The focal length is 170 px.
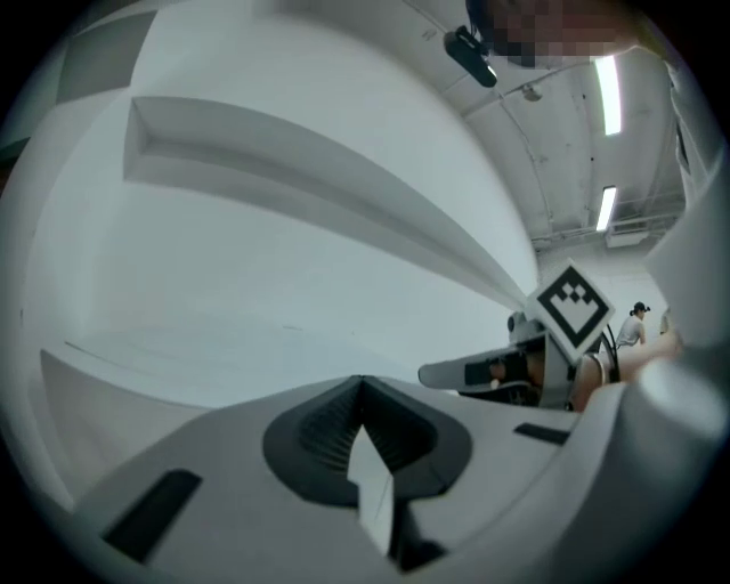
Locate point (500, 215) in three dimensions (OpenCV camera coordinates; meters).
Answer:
(0.979, -0.560, 1.001)

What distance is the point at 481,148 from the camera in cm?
104.0

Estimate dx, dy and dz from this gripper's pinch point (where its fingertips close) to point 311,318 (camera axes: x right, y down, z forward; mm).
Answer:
(-149, 18, 330)

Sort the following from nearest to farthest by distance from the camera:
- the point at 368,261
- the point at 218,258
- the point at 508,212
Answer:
the point at 218,258 → the point at 368,261 → the point at 508,212

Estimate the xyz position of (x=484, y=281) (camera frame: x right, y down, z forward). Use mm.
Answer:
(867, -79, 1110)

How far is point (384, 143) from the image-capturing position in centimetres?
40.9

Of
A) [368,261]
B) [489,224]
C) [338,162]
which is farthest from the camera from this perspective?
[489,224]

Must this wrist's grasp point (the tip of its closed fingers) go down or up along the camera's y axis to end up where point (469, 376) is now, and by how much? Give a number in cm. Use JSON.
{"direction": "down", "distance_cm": 2.2}

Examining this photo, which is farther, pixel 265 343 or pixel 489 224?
pixel 489 224

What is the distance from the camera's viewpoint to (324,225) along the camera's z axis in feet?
1.573

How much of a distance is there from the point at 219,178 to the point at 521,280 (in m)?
2.171

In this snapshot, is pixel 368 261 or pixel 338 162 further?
pixel 368 261

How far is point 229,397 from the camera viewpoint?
0.994ft

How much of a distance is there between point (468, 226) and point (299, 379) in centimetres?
82.8

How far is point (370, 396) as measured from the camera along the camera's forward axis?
96mm

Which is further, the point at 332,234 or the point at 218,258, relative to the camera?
the point at 332,234

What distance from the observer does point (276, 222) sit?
40.5cm

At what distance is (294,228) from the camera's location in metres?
0.431

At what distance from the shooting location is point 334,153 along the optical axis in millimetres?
365

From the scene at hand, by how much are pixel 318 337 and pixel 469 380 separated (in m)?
0.387

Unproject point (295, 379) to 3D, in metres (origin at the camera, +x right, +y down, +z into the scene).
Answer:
(-0.178, 0.225, 0.398)

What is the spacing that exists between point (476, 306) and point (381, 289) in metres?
0.791

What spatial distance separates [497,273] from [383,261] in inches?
37.93

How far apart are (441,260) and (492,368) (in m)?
0.761

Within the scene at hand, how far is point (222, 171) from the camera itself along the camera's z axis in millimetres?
321

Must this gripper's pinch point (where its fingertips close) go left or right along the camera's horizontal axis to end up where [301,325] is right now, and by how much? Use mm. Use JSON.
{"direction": "left", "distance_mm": 172}

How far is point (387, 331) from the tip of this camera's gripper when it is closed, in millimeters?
477
